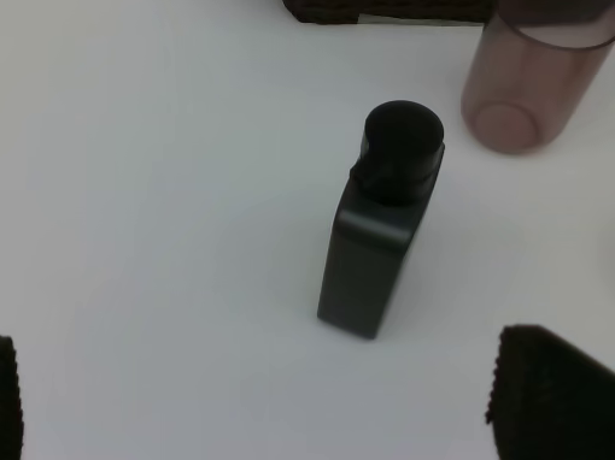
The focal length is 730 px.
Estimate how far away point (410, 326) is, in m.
0.385
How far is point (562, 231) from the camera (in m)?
0.417
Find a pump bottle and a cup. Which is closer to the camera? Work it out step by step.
Pump bottle: at (380, 231), depth ≈ 29.7 cm
Cup: at (537, 63), depth ≈ 37.8 cm
Comparison: 29.7 < 37.8
Answer: pump bottle
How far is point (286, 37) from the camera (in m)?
0.505
